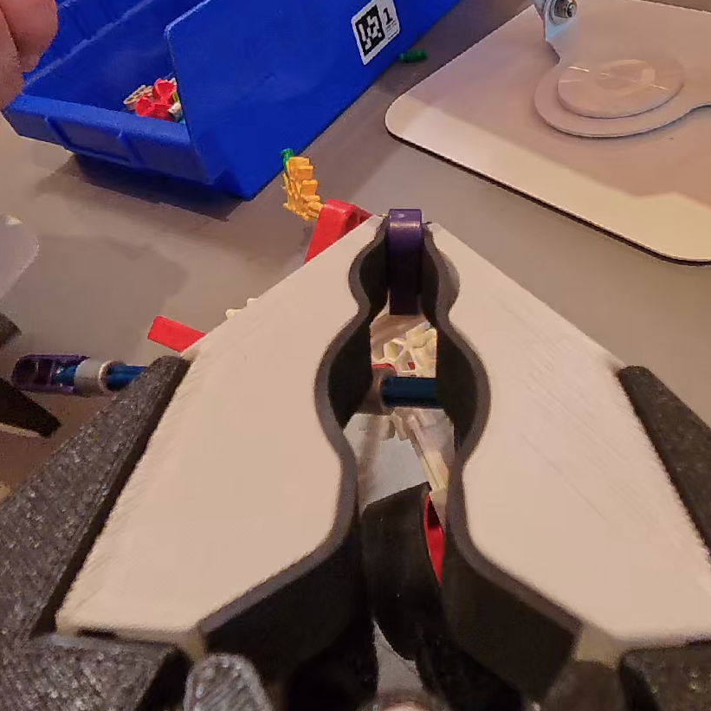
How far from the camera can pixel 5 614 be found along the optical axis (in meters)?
0.069

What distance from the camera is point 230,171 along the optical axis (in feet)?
1.202

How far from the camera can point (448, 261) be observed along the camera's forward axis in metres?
0.117

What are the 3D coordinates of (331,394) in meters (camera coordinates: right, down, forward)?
(-0.003, 0.005, 0.095)

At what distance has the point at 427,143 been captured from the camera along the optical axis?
1.189ft

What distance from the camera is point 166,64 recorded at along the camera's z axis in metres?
0.525

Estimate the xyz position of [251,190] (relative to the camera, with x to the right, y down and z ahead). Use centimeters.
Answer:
(-5.5, -9.3, 38.0)

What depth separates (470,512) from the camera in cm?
7.5

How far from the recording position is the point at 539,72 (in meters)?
0.372

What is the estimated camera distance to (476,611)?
0.245ft

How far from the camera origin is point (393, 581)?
0.636 ft
